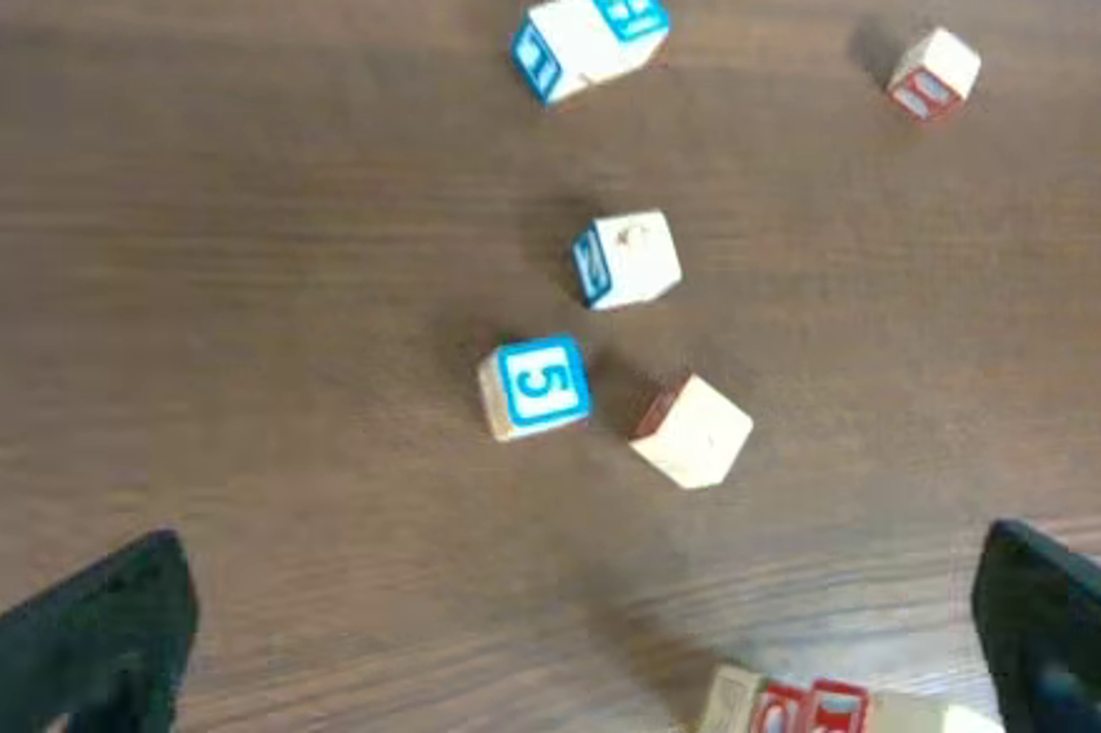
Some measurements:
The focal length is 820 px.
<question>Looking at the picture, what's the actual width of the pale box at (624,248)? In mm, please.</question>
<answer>40</answer>
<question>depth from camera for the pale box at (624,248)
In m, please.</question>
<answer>0.324</answer>
